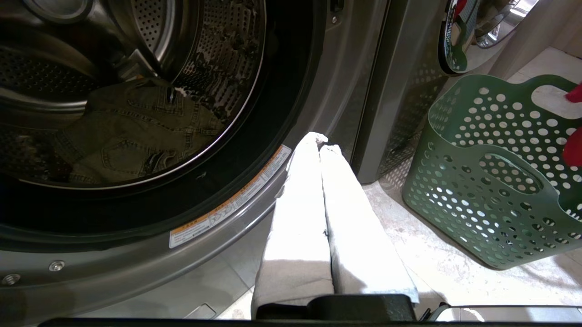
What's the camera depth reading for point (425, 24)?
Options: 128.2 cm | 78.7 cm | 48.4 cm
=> 48.4 cm
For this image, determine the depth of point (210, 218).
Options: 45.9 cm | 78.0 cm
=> 45.9 cm
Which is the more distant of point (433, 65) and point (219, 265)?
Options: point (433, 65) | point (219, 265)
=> point (433, 65)
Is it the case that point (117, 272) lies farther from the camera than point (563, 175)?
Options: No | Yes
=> No
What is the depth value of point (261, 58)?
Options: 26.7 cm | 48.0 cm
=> 48.0 cm
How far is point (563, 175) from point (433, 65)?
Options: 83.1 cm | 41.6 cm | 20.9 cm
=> 41.6 cm
